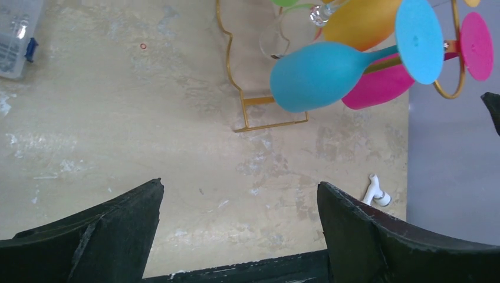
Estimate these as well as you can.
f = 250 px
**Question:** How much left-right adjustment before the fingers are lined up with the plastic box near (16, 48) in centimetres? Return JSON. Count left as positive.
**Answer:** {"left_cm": 29.5}

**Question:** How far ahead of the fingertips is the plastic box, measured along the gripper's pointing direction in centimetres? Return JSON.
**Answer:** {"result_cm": 22.5}

